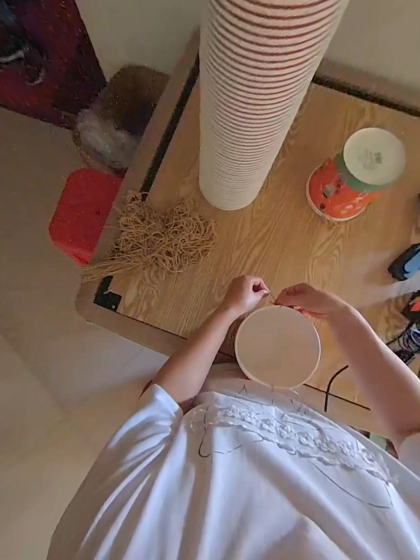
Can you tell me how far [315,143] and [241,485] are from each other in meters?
0.809

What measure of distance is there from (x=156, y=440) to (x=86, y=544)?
0.361ft

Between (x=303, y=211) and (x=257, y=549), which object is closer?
(x=257, y=549)

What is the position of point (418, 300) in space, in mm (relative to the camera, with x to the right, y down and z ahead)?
(499, 51, 598)

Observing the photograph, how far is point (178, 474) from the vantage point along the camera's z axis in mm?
212

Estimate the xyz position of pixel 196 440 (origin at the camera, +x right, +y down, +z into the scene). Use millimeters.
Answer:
(-16, 182, 259)

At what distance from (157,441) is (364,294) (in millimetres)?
614

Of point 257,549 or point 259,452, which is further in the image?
point 259,452

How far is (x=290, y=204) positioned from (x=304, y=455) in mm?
572

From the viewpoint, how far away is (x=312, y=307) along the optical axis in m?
0.460

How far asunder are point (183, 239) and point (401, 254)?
1.851 ft

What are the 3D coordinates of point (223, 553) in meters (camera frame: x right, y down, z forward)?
(0.009, 0.197, 0.162)

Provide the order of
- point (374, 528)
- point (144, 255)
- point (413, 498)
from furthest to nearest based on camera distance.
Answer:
point (144, 255), point (413, 498), point (374, 528)

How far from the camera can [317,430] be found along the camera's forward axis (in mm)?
303

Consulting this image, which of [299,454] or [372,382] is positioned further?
[372,382]

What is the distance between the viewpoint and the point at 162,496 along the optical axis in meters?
0.191

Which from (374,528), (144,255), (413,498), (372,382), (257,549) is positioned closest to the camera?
(257,549)

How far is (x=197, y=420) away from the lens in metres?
0.293

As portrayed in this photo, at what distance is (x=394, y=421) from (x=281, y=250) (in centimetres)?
41.0

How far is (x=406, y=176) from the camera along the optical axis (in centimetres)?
68.0

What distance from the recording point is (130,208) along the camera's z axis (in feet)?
1.950

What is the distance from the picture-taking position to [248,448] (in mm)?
250

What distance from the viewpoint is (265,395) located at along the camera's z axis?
1.463 feet
